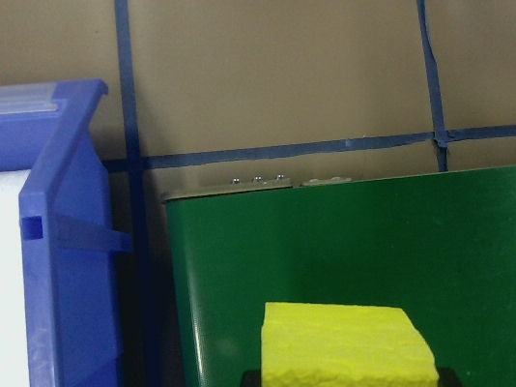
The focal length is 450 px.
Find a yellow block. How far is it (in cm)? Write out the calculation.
Position in the image: (351, 376)
Opposite edges: (263, 383), (437, 383)
Span in pixels = 437 − 263 = 174 px
Actual span ≈ 5.6 cm
Distance from the camera = focal length × actual span ÷ span in pixels = 450 × 5.6 ÷ 174 = 14.5 cm
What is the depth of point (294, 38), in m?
0.359
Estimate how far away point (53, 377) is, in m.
0.192
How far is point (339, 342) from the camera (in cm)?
16.4
